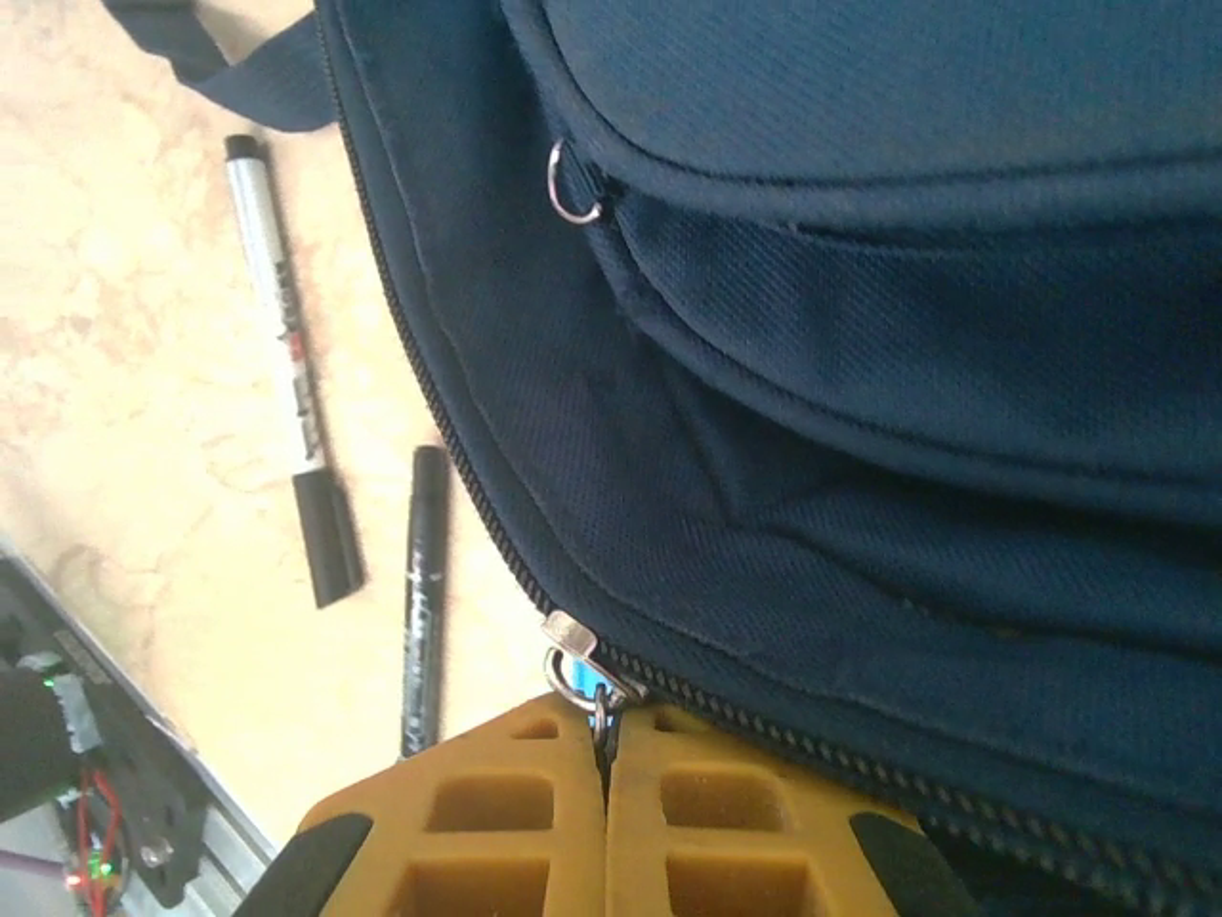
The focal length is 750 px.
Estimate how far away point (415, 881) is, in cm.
5.9
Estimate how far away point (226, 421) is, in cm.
25.8
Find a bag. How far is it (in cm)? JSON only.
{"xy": [846, 415], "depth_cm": 8.9}
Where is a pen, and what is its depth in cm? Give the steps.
Pixel: (329, 535)
Edge pixels: (246, 137), (341, 597)
Apparent size = sqrt((341 - 246)**2 + (597 - 137)**2) = 470 px
Physical size ~ 14.0 cm
Distance = focal length * physical size / apparent size = 750 * 14.0 / 470 = 22.3 cm
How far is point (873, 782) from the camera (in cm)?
6.6
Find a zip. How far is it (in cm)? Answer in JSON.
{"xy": [1159, 887], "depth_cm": 5.7}
